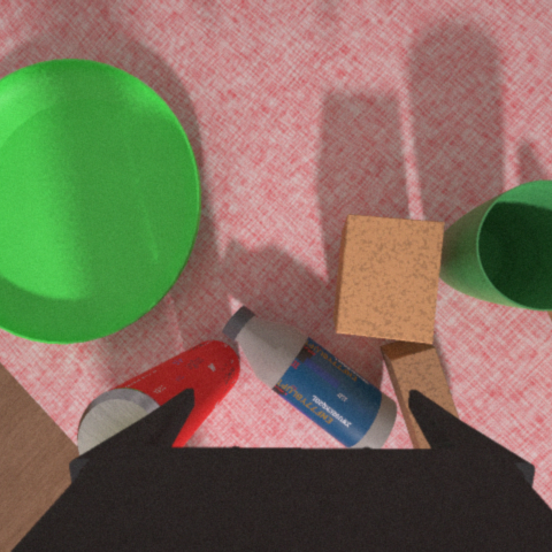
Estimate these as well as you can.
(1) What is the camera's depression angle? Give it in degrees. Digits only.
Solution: 81
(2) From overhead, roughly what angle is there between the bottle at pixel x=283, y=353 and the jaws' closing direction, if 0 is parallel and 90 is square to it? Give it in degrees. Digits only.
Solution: 36
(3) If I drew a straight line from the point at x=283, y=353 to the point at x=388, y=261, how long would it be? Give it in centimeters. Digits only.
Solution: 10
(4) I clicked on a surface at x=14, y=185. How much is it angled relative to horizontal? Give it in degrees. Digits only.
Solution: 0
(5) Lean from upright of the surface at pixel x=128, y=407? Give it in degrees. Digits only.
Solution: 89
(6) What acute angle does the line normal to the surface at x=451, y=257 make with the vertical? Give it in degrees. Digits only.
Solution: 87
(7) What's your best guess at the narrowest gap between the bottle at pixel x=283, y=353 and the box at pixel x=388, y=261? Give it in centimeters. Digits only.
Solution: 2
